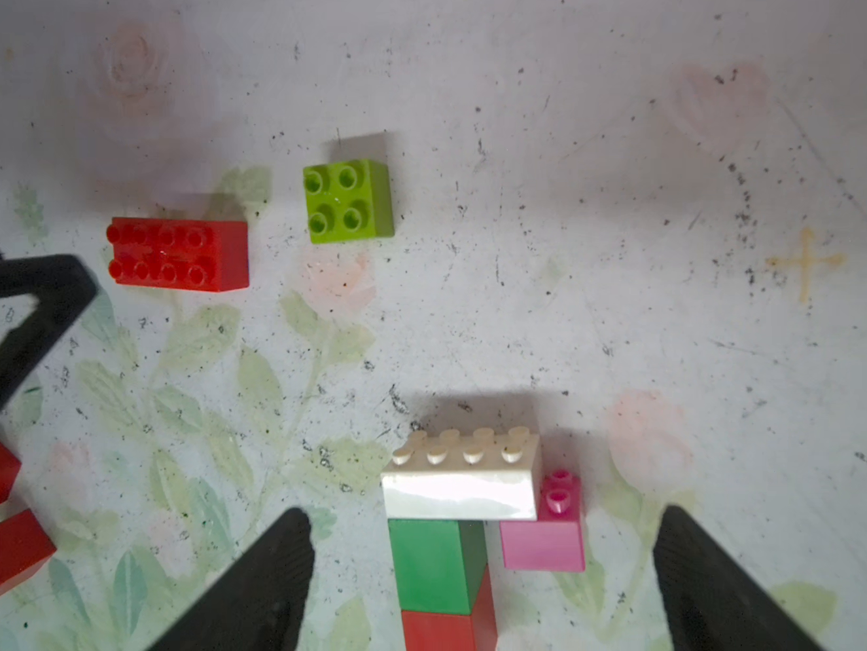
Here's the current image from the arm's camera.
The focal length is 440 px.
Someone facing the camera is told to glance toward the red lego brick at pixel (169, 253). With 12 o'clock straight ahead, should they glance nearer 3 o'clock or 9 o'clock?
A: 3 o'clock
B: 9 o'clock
A
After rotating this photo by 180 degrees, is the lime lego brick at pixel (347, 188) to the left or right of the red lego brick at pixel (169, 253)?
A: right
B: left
B
